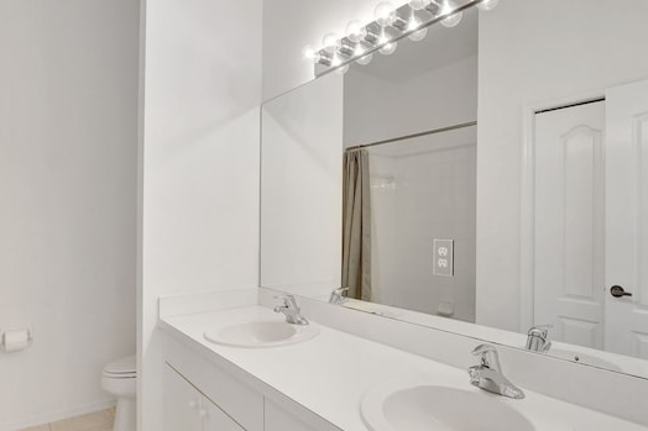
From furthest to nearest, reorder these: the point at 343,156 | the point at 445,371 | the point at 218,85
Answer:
1. the point at 218,85
2. the point at 343,156
3. the point at 445,371

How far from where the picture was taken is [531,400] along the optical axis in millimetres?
980

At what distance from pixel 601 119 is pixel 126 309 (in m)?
2.78

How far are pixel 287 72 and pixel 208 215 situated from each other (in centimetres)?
84

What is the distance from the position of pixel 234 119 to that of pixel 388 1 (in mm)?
994

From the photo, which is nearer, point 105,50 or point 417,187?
point 417,187

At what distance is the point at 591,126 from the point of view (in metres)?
1.00

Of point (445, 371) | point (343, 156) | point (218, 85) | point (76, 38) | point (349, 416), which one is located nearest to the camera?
point (349, 416)

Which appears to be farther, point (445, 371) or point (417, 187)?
point (417, 187)

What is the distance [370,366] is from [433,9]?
1216 millimetres

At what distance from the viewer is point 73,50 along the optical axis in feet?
8.41

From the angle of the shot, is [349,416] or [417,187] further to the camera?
[417,187]

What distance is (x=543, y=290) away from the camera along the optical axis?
108cm

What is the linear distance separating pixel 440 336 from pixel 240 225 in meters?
1.27

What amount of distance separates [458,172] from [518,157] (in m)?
0.20

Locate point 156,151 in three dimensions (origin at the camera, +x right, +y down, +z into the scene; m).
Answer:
(-0.77, -0.30, 1.92)

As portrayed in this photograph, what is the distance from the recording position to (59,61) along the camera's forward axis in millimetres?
2519

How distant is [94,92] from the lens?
2.62 meters

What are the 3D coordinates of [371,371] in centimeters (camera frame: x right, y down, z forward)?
(15, 47, 120)

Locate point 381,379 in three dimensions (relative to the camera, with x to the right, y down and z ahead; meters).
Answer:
(0.17, 0.47, 1.13)

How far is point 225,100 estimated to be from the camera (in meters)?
2.16

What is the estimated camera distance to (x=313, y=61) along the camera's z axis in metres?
1.95

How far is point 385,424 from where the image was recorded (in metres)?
0.84
